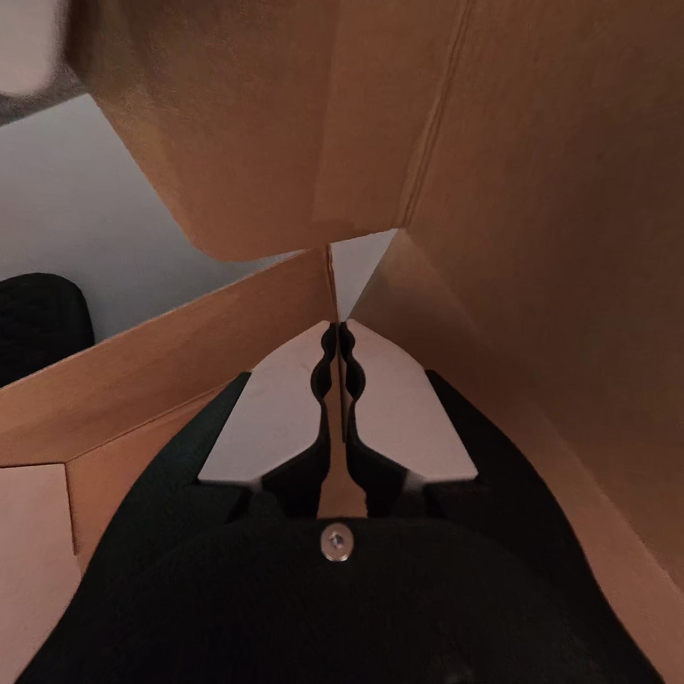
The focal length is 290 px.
Query: What distance separates the spot at [672, 598] from the camera?
Result: 90 millimetres.
Query: What distance separates the spot at [70, 398] from the camera?
Result: 158 millimetres.
Query: What distance separates the spot at [335, 306] from the camera?
Result: 168 millimetres.
Query: What distance separates the spot at [518, 50] from the camera?
Result: 70 millimetres.
Query: What distance separates the spot at [232, 91] from the camera?
Result: 79 millimetres.
